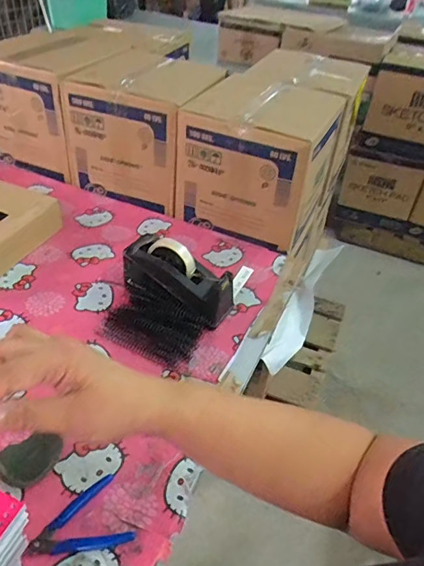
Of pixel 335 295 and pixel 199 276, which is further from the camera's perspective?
pixel 335 295

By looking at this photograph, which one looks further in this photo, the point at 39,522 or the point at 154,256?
the point at 154,256

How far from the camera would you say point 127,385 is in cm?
31.1

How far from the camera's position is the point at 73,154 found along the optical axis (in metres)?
1.054

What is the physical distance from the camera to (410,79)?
151.8 cm

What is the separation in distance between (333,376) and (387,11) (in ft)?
6.692

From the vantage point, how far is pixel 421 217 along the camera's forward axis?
6.603 ft

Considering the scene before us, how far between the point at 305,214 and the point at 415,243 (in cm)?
134.2

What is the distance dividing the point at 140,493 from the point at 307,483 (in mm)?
281

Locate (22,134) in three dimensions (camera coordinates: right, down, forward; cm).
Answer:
(-45.4, -35.6, 107.8)

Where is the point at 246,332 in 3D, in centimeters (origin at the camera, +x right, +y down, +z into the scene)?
(6.0, 8.7, 79.7)

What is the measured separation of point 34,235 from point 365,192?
1.581m

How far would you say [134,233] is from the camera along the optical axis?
989 millimetres

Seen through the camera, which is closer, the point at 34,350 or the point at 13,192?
the point at 34,350

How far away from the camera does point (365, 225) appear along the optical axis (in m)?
2.106

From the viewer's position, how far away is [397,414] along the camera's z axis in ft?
5.551

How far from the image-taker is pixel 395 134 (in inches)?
71.39

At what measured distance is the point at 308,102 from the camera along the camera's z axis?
1016 mm

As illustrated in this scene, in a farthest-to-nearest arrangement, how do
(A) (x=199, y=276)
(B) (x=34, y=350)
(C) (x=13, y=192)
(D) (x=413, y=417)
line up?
(D) (x=413, y=417) → (C) (x=13, y=192) → (A) (x=199, y=276) → (B) (x=34, y=350)

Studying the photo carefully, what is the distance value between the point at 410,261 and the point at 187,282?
1676 mm

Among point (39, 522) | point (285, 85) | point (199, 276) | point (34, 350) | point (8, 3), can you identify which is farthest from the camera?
point (8, 3)

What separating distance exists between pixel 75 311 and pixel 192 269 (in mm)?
223

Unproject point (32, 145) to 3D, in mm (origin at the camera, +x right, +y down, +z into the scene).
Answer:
(-432, -332, 1085)
